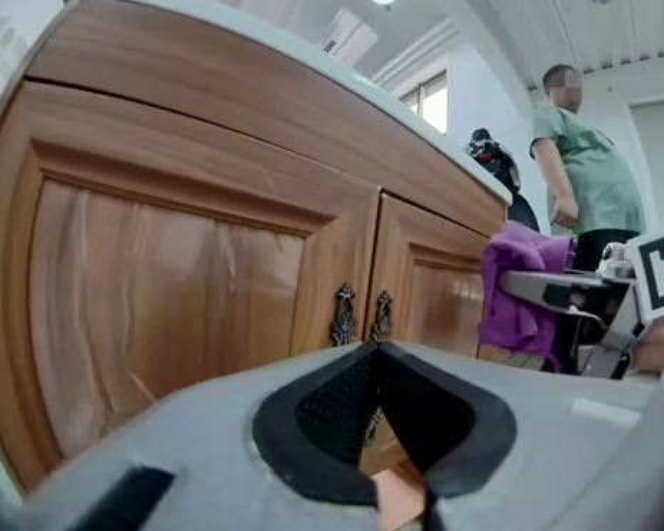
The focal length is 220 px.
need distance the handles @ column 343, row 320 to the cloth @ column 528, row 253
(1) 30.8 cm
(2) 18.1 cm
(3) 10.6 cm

(2)

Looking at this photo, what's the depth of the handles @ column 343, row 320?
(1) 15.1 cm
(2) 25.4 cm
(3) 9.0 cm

(1)

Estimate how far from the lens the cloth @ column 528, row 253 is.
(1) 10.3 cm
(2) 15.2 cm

(2)

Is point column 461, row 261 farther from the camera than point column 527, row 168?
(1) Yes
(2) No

(2)

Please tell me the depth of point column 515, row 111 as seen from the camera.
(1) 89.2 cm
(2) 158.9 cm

(2)

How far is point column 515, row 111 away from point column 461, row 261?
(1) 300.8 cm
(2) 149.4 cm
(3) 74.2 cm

(1)

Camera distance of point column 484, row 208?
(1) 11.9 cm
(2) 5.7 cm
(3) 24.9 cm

(3)

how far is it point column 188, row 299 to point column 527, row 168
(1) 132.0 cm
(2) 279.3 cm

(2)

